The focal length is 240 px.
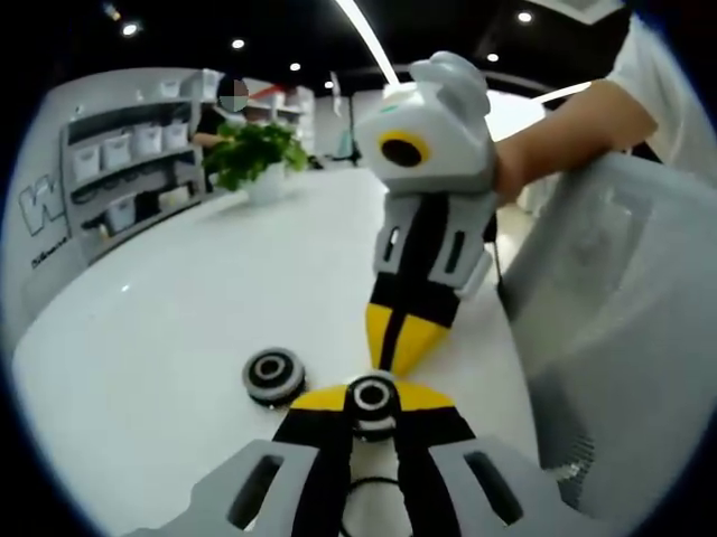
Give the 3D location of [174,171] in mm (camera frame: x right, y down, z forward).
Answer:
(-2158, -1158, 1836)

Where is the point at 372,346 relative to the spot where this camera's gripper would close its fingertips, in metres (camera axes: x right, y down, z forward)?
(0.000, -0.014, 0.028)

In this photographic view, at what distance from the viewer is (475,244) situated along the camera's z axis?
0.402ft

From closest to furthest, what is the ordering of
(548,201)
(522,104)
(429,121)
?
1. (429,121)
2. (548,201)
3. (522,104)

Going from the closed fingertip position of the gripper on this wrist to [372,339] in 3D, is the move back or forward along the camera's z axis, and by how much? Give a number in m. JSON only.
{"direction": "forward", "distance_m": 0.028}

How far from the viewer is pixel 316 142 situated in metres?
4.655

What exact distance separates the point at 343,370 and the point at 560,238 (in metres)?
0.226

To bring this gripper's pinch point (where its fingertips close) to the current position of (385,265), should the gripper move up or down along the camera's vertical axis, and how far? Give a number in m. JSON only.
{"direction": "up", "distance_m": 0.064}

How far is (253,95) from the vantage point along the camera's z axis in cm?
265.7

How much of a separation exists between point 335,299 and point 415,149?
161 millimetres

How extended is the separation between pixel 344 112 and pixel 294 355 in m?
5.380

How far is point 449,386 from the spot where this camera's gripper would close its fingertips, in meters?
0.058

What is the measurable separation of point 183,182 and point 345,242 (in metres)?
2.851

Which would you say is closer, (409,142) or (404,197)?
(409,142)

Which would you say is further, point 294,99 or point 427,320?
point 294,99

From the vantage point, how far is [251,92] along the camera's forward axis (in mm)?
2609

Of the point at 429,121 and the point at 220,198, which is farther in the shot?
the point at 220,198

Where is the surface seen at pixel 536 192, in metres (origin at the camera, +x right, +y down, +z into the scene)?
(2.907, -1.400, 3.150)

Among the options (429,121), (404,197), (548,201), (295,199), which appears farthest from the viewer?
(295,199)

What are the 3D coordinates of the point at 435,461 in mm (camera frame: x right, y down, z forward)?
(19, 50, 48)

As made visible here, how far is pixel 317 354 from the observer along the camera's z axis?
0.169m

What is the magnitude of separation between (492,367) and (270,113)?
3.812 m

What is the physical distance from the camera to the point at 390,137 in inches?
4.13

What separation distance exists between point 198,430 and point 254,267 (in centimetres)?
23.2

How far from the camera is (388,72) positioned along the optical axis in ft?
10.501

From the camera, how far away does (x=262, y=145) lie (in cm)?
58.7

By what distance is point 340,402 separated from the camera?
0.297 feet
